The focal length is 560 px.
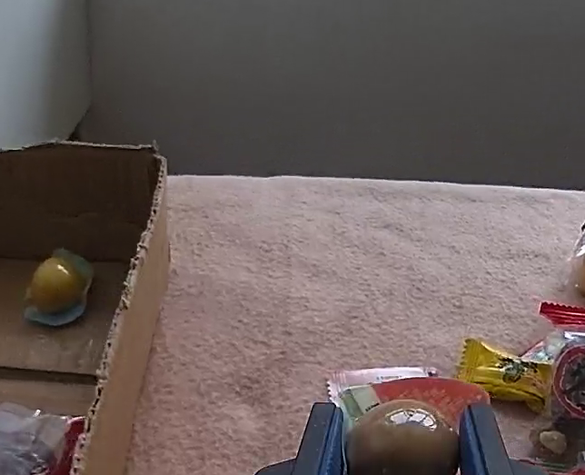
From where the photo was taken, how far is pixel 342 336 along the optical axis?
0.25 m

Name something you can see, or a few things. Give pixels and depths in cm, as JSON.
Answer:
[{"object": "open cardboard box", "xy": [122, 326], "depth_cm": 16.7}, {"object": "brown packed egg", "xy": [402, 460], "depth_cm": 10.4}]

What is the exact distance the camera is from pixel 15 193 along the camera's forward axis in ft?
0.88

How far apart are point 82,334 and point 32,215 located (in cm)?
7.8

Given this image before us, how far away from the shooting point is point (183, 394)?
22.3cm

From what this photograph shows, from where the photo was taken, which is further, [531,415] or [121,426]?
[531,415]

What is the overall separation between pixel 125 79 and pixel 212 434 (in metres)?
0.67

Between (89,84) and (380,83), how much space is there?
422mm

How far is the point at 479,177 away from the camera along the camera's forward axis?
87.1cm

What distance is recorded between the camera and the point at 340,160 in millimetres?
849

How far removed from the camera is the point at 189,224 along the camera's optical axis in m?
0.32

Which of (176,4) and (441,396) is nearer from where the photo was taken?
(441,396)

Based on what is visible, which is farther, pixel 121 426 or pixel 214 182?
pixel 214 182

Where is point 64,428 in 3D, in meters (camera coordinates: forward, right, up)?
(0.163, -0.076, -0.059)

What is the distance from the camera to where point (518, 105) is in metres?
0.80

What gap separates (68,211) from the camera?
10.76 inches

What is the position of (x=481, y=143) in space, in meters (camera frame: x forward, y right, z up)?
(0.835, 0.293, 0.150)

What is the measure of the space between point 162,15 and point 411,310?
23.97 inches
